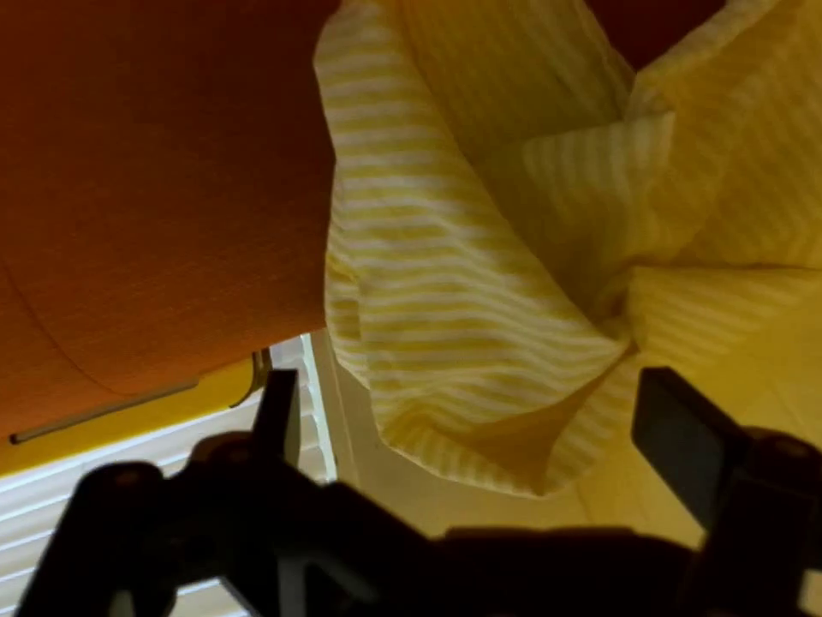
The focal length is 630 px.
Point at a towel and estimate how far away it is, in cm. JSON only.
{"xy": [461, 292], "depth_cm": 23.0}
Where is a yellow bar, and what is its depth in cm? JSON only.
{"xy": [145, 414], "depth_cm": 39.9}
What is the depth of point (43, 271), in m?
0.32
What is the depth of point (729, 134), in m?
0.24
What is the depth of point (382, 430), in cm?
26.4
